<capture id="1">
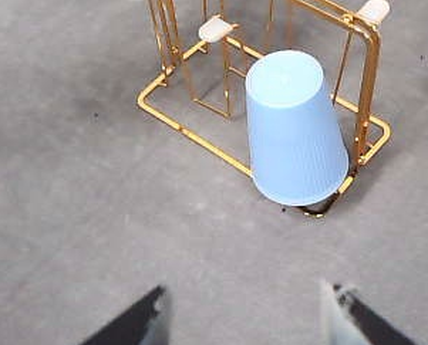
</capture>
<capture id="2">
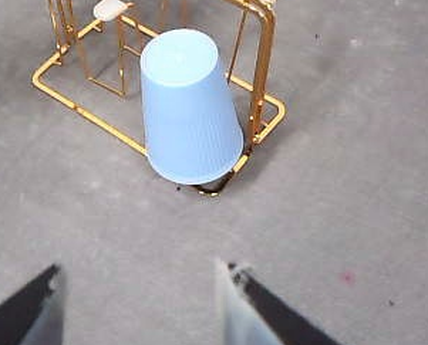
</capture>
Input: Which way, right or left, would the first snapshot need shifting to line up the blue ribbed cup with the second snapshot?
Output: left
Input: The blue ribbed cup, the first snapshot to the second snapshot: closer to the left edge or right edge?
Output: left edge
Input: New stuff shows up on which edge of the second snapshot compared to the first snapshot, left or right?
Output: right
